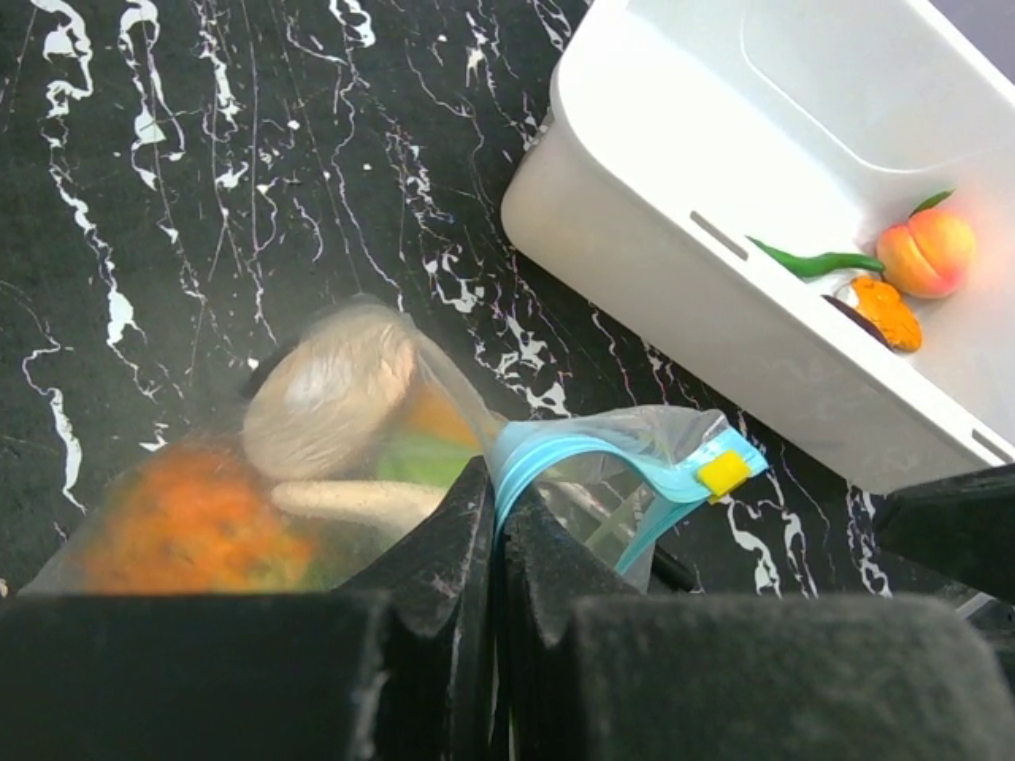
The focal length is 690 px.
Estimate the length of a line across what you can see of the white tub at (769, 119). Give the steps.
Physical size ≈ 31.7 cm
Edges: (724, 395), (971, 48)
Apparent size = √((971 - 724)² + (395 - 48)²) = 426 px
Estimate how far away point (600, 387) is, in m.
0.46
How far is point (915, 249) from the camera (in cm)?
56.8
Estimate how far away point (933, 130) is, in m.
0.54
